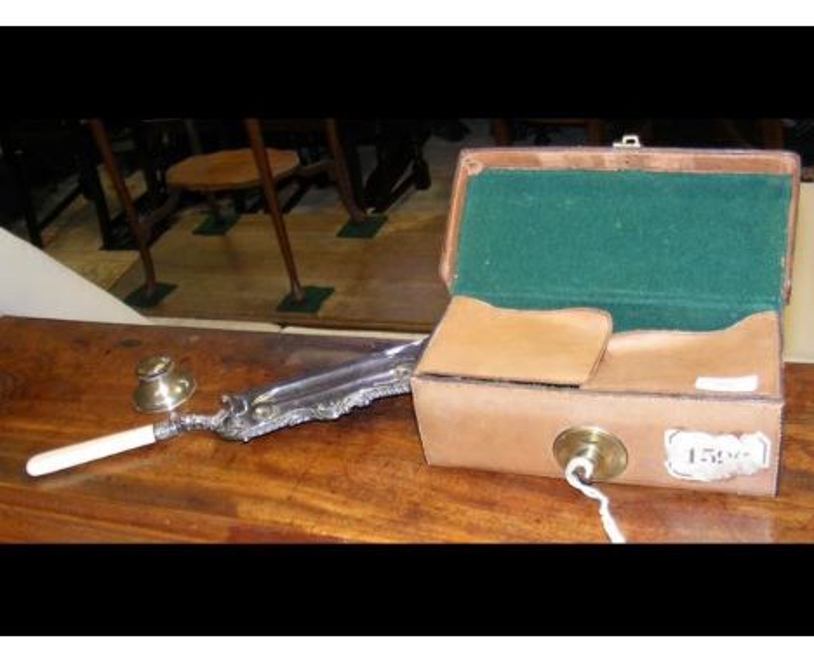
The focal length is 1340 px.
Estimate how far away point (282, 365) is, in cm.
99.5
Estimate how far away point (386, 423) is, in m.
0.926
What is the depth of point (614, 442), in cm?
81.2
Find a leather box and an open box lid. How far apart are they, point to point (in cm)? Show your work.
Leather box: at (614, 313), depth ≈ 89.7 cm
Open box lid: at (625, 232), depth ≈ 89.1 cm
Gap across the image ≈ 5.5 cm
Depth gap = 89.7 - 89.1 = 0.6 cm
Straight-line distance = sqrt(gap across the image^2 + depth gap^2) = sqrt(5.5^2 + 0.6^2) = 5.5 cm
